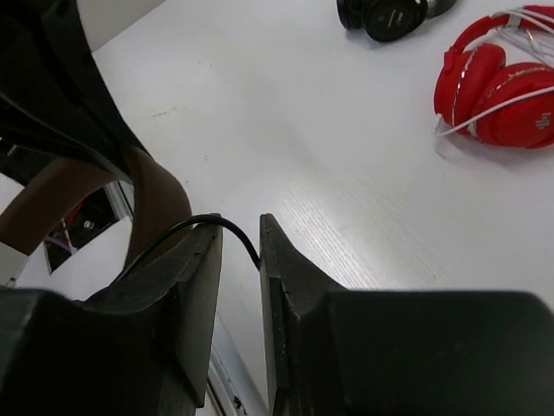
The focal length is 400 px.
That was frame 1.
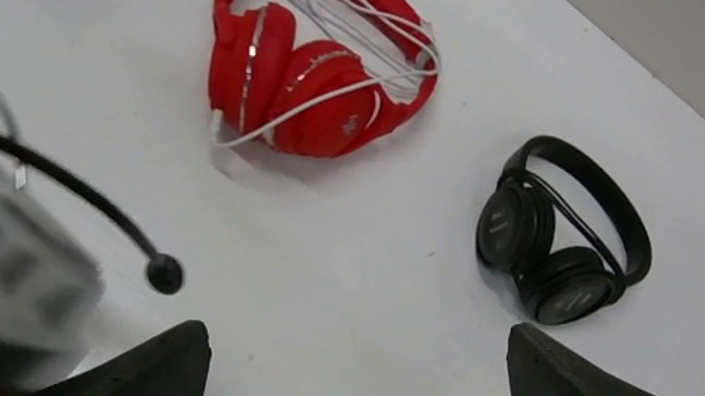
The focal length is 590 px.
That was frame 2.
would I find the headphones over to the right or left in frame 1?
right
